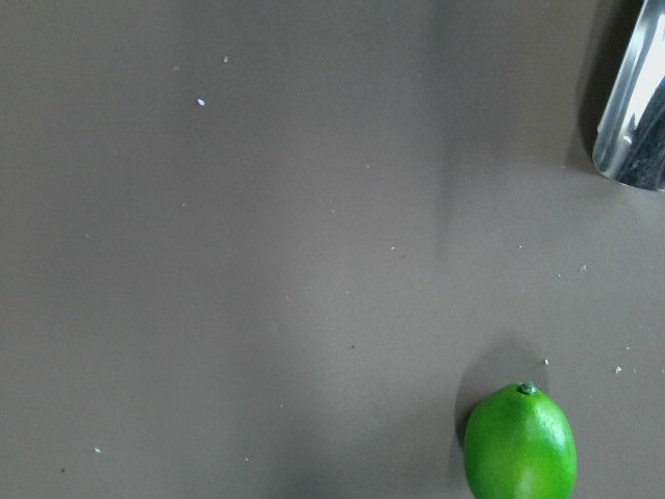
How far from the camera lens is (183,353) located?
261mm

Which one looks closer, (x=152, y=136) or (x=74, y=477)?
(x=152, y=136)

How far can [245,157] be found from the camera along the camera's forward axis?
0.241 m

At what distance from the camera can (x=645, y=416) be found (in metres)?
0.274

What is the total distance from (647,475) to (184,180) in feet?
1.025

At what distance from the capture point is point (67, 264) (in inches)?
9.85

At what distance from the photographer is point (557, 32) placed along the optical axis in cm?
23.1

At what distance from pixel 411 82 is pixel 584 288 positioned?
0.467 feet

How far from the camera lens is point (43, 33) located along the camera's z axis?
0.228m

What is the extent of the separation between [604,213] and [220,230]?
0.654ft

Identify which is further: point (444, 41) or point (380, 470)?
point (380, 470)

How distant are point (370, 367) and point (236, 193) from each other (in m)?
0.118

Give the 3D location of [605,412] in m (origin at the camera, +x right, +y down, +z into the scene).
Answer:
(0.154, 0.093, 0.273)

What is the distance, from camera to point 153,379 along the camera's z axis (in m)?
0.264

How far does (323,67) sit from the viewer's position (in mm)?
233

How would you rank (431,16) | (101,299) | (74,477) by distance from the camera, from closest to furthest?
(431,16)
(101,299)
(74,477)

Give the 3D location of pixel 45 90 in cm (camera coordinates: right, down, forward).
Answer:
(-14.0, -7.6, 23.3)

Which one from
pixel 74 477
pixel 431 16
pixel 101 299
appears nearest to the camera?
pixel 431 16

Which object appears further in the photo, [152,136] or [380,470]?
[380,470]

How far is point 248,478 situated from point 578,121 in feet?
0.864

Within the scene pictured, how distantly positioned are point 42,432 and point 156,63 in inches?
8.32

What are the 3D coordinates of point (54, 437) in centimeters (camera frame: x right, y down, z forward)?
(-15.7, 10.7, 27.0)

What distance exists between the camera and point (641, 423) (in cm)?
27.4
